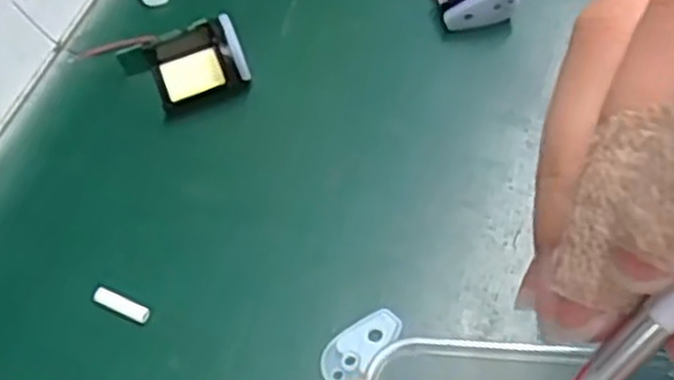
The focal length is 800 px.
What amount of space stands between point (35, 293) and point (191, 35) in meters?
0.130

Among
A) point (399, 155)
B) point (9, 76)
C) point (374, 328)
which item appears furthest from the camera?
point (9, 76)

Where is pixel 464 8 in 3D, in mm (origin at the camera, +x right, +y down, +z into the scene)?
(59, -83, 365)

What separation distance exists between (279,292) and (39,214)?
0.107m

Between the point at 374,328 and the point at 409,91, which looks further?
the point at 409,91

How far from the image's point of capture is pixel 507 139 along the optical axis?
35.2cm

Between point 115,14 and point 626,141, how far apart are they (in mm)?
341

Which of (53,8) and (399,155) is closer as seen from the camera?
(399,155)

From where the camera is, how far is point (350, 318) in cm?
32.6

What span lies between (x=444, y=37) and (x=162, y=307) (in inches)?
6.86

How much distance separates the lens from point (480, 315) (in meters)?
0.319

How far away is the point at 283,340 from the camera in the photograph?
32.7 cm

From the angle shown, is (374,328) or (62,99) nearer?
(374,328)

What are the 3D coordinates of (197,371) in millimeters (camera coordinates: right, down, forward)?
(-53, 71, 326)

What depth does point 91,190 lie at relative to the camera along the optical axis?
363 millimetres

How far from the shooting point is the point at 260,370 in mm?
324

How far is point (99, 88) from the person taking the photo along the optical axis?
1.250 feet

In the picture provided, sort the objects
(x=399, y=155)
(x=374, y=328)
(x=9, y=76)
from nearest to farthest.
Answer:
(x=374, y=328) < (x=399, y=155) < (x=9, y=76)

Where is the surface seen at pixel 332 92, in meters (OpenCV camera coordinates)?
(-0.001, -0.045, 0.376)

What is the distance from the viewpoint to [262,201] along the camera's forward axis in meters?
0.355

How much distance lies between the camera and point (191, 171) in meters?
0.363

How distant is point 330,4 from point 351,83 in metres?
0.046

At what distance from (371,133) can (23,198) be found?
14.8 cm
